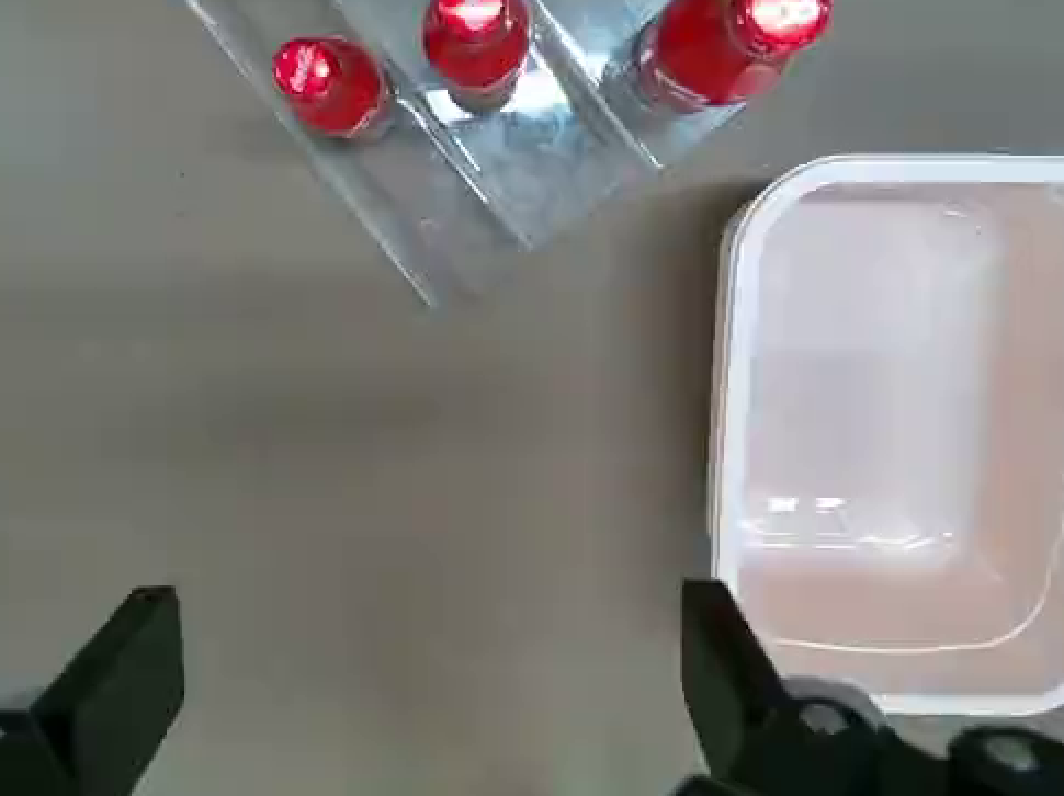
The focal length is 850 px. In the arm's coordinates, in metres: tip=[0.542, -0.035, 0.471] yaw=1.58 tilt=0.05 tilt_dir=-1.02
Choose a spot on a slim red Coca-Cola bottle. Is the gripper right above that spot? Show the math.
Slim red Coca-Cola bottle: pixel (474, 18)
Spot straight below the gripper: (505, 275)
Error right in the image ≈ -0.004 m
Error up in the image ≈ 0.133 m
Image right, in the arm's axes = (cos(yaw), sin(yaw)) = (cos(1.58), sin(1.58)) = (-0.009, 1.000)
Image up, in the arm's axes = (-sin(yaw), cos(yaw)) = (-1.000, -0.009)
Move = error right · image right + error up · image up = -0.004 · (-0.009, 1.000) + 0.133 · (-1.000, -0.009) = (-0.133, -0.005) m
Target = tip + move = (0.542, -0.035) + (-0.133, -0.005) = (0.409, -0.040) m
Length of the move = √((-0.133)² + (-0.005)²) = 0.133 m
Lined up (within 0.02 m)? 0.133 ≥ 0.02, so no
